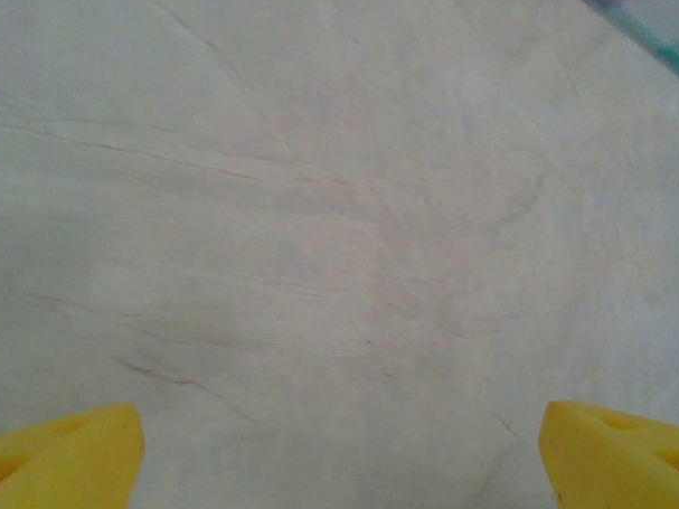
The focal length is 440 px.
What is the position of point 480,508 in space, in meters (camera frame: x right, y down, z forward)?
(0.072, 0.130, 0.221)

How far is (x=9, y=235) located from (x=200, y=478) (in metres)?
0.09

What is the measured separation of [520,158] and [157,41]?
0.19 m

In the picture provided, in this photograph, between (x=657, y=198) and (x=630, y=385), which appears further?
(x=657, y=198)

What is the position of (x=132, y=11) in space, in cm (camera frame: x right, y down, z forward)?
(-6.1, -7.2, 13.0)

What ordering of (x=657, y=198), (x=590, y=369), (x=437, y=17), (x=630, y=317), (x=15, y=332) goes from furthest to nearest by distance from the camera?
(x=657, y=198) → (x=630, y=317) → (x=590, y=369) → (x=437, y=17) → (x=15, y=332)

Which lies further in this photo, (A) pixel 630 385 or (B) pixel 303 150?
(A) pixel 630 385

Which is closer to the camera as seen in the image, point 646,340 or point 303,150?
point 303,150

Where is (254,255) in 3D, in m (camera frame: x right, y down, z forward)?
(-0.029, 0.000, 0.152)

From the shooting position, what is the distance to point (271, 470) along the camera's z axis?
15.5 cm

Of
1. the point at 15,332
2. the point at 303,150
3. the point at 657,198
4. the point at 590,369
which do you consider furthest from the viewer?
the point at 657,198

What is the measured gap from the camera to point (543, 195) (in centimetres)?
25.2

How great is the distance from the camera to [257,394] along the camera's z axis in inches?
5.99

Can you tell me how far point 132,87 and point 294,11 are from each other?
6.7 cm

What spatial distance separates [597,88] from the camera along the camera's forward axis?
0.947 ft

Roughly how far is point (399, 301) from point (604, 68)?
0.767 ft

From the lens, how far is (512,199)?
9.28 inches

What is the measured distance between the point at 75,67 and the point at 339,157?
90mm

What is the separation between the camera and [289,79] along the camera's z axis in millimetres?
159

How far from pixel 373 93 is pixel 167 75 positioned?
82mm

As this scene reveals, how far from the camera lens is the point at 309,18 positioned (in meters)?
0.16

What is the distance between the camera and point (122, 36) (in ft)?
0.42

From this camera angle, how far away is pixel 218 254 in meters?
0.14
